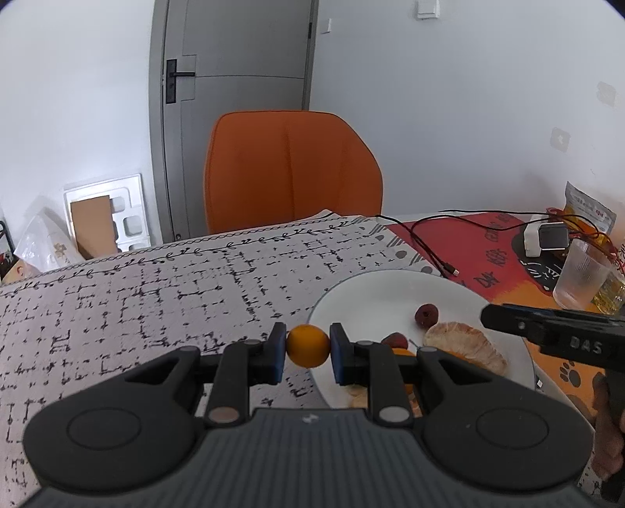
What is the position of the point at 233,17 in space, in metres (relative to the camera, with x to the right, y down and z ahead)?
(-0.397, -1.256, 1.071)

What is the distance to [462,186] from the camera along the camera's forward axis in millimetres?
829

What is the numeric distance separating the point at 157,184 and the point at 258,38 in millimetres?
963

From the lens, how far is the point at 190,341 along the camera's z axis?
241mm

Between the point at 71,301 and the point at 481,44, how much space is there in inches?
43.92

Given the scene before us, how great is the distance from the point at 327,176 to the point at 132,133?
44.58 inches

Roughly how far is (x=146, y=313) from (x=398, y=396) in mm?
270

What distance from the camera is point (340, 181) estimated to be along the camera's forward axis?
0.751 m

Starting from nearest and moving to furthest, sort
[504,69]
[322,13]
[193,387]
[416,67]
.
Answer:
[193,387]
[504,69]
[416,67]
[322,13]

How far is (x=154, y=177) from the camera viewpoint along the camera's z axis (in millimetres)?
1347

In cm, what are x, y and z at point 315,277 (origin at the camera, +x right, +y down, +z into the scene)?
(0.6, 2.0, 33.8)

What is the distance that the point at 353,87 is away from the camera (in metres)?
1.173

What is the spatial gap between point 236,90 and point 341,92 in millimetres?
552

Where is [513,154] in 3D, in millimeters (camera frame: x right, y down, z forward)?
(572, -297, 631)

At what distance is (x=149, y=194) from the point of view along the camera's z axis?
1.387 metres

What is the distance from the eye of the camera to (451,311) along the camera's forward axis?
0.909ft

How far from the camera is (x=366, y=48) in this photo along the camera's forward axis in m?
1.017

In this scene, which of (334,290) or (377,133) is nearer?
(334,290)

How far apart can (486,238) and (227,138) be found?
57.6cm

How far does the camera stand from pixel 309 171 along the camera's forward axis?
724mm

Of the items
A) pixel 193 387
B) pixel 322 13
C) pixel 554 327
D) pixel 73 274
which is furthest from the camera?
pixel 322 13

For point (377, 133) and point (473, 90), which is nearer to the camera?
point (473, 90)

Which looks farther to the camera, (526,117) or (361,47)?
(361,47)
